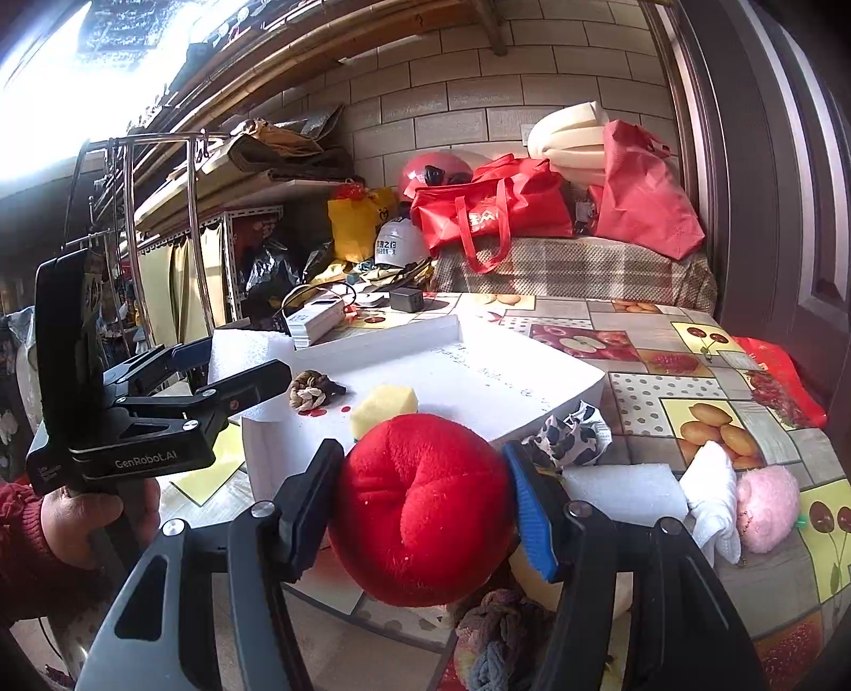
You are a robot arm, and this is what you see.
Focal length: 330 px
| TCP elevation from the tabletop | 0.090 m |
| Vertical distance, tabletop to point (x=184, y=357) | 0.111 m |
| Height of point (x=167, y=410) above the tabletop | 0.117 m |
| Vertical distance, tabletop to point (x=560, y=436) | 0.046 m |
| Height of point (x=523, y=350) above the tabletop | 0.026 m |
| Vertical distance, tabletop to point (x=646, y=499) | 0.018 m |
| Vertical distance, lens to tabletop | 0.178 m |
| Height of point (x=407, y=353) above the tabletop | 0.000 m |
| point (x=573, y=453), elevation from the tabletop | 0.034 m |
